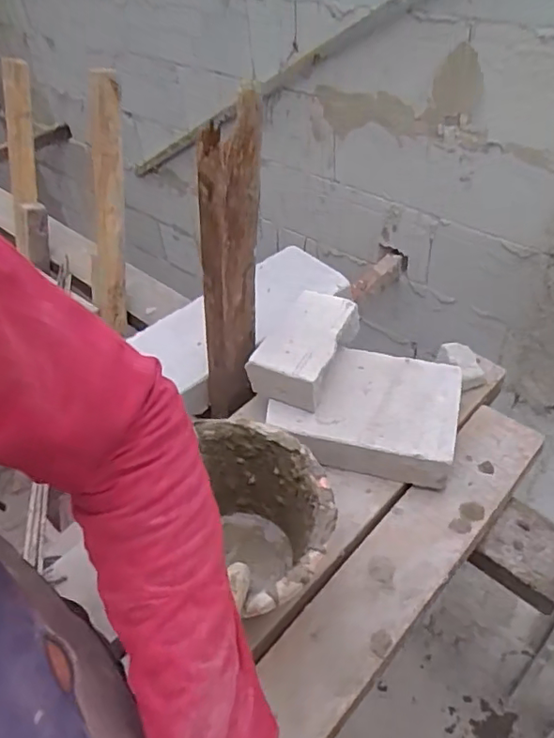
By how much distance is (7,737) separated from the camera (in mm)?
291

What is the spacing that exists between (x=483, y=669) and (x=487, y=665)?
38mm

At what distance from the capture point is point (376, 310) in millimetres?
1590

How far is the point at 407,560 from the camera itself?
0.791 m

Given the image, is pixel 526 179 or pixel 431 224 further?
pixel 431 224

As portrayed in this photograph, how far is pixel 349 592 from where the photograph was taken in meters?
0.771

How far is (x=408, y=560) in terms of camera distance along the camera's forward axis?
2.592 ft

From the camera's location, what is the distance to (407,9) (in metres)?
1.062

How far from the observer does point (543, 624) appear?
1906 mm

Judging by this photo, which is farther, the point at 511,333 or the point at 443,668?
the point at 443,668

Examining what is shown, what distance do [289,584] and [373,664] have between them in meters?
0.187

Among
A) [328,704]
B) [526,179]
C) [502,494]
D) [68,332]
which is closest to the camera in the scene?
[68,332]

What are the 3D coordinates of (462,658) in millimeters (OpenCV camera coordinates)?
(785, 1226, 2409)

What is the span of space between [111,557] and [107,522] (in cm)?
2.0

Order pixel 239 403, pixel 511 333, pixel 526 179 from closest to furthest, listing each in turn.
pixel 239 403 → pixel 526 179 → pixel 511 333

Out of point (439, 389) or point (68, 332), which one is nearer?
point (68, 332)

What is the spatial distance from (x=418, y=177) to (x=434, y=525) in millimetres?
803

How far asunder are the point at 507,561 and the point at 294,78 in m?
1.125

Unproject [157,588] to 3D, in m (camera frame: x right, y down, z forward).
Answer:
(-0.067, 0.122, 0.317)

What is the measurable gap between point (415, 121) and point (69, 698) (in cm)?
120.1

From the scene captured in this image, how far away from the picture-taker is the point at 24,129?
52.38 inches

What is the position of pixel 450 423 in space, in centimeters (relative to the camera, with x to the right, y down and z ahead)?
(25.9, 8.2, 85.1)

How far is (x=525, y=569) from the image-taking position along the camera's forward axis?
0.836m
